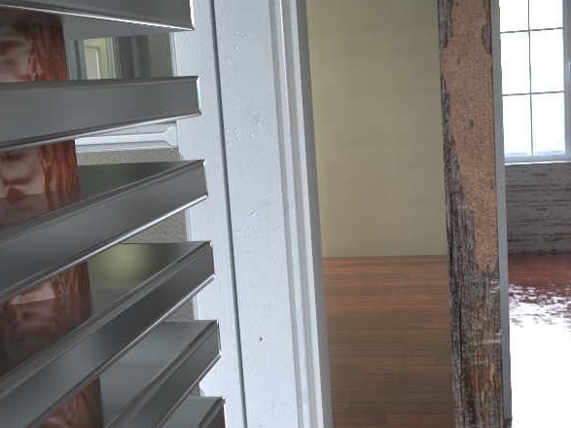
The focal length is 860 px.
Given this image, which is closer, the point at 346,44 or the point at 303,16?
the point at 303,16

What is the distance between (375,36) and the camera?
25.1 feet

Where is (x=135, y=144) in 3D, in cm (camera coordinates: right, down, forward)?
(-27, -12, 153)

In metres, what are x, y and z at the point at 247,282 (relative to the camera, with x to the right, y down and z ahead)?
(-0.07, 0.12, 1.51)

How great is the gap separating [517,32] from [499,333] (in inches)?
269

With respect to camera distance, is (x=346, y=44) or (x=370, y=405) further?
(x=346, y=44)

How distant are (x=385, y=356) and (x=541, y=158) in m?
3.31

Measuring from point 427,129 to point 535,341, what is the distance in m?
2.92

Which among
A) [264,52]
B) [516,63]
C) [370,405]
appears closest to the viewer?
[264,52]

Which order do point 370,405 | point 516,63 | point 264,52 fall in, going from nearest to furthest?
point 264,52
point 370,405
point 516,63

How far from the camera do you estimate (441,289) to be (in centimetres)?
663

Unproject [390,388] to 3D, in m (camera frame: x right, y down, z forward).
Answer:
(0.57, 0.94, 4.63)

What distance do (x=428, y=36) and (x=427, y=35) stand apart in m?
0.01

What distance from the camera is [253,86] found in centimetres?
145

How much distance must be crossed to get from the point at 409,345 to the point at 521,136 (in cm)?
310

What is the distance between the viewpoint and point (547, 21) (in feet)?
24.5

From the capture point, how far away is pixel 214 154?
1.49 metres

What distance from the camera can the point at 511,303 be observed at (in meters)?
6.09

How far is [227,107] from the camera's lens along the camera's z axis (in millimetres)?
1463

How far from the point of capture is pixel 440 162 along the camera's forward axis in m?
7.73

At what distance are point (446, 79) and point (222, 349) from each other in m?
0.68

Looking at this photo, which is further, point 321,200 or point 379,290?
point 321,200

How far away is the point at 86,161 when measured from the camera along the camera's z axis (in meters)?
1.56
